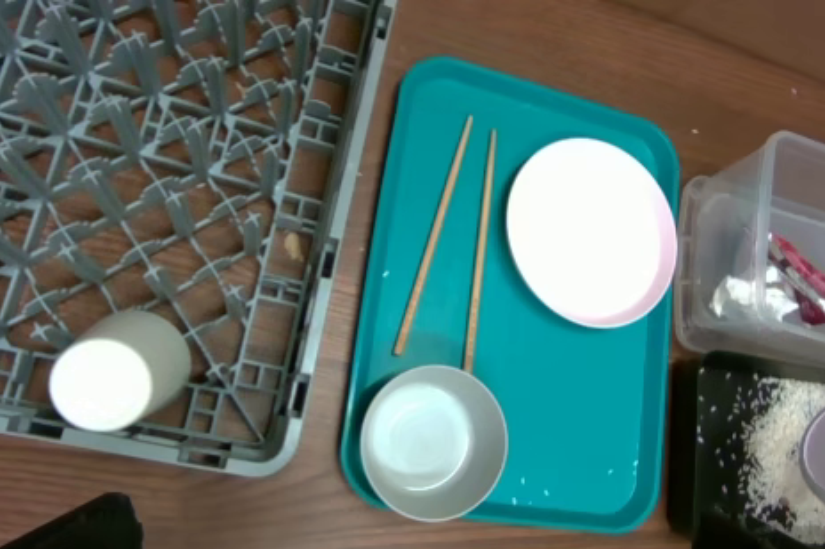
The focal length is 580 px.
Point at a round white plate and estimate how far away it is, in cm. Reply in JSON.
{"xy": [591, 231], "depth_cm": 56.8}
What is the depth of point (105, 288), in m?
0.429
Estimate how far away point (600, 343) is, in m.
0.559
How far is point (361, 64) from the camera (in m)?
0.448
